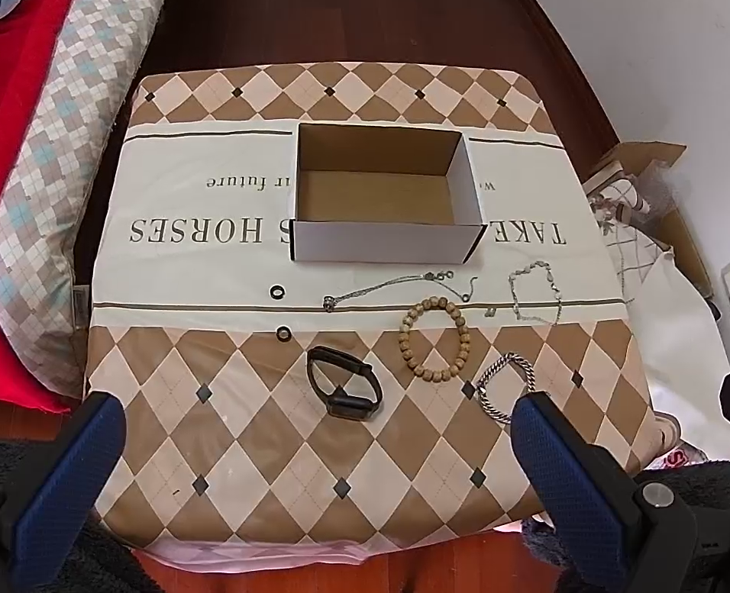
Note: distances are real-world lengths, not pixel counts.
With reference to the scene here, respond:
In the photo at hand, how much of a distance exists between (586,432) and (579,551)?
395 millimetres

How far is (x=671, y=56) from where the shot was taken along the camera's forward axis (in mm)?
855

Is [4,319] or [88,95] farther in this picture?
[88,95]

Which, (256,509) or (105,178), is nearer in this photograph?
(256,509)

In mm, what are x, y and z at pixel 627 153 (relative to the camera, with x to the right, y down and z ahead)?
(540, -273, 813)

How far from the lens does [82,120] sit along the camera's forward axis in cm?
50.9

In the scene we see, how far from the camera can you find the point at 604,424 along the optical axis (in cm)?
42.7

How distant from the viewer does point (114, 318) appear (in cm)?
41.0

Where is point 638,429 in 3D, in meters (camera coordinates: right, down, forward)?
(0.295, 0.146, 0.427)

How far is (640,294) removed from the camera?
78.8 centimetres

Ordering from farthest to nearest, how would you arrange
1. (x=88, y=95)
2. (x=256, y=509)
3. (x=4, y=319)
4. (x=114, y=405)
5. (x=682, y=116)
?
(x=682, y=116) > (x=88, y=95) > (x=4, y=319) > (x=256, y=509) > (x=114, y=405)

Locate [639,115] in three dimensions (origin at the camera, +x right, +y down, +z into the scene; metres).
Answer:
(0.749, -0.458, 1.031)

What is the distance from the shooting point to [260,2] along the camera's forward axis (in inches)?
53.12

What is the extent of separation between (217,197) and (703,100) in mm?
1035

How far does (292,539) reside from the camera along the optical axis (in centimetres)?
35.5

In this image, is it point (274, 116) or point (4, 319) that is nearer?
point (4, 319)

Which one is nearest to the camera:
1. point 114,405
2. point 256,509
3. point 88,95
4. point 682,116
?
point 114,405

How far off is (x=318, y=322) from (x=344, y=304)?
1.21 inches

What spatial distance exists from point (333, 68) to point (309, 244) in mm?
305

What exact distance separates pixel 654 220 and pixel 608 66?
0.538 metres

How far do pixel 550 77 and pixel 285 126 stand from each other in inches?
47.55

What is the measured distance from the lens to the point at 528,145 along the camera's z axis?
0.568 metres

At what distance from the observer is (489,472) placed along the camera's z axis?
15.56 inches
